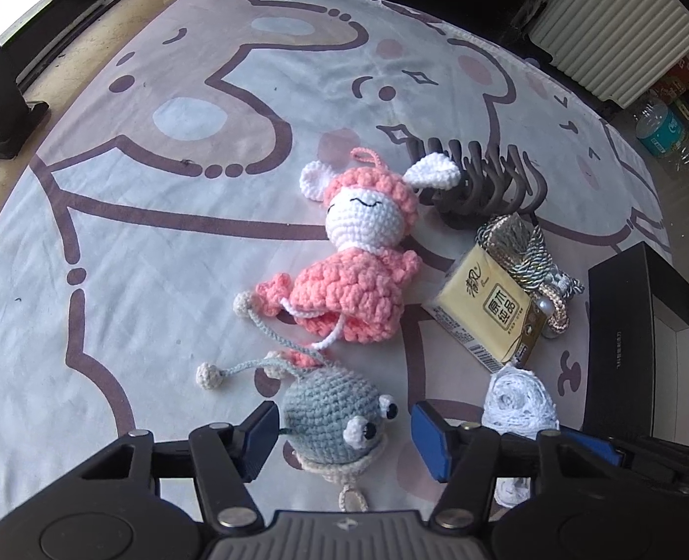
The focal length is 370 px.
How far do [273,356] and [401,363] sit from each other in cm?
7.6

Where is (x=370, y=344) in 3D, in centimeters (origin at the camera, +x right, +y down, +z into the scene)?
(1.6, 3.8, 21.4)

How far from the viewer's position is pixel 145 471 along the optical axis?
6.7 centimetres

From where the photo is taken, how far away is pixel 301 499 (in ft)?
0.569

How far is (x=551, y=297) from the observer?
228 millimetres

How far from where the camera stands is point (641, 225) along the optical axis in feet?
1.168

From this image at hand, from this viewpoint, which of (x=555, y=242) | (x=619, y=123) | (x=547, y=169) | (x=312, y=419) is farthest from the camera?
(x=619, y=123)

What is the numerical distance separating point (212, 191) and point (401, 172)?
0.445 ft

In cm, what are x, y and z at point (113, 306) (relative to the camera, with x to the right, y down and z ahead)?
(-13.8, 1.2, 18.9)

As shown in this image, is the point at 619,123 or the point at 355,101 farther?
the point at 619,123

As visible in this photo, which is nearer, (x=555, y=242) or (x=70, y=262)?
(x=70, y=262)

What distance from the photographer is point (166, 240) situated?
0.690 ft

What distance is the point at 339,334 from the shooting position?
182 mm

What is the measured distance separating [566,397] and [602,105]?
3.090 ft

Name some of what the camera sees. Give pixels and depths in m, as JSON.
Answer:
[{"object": "grey crochet toy", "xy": [332, 422], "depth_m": 0.150}]

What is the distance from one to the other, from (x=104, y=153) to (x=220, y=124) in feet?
0.303

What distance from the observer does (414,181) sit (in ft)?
0.686

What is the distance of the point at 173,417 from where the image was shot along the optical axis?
17.5cm
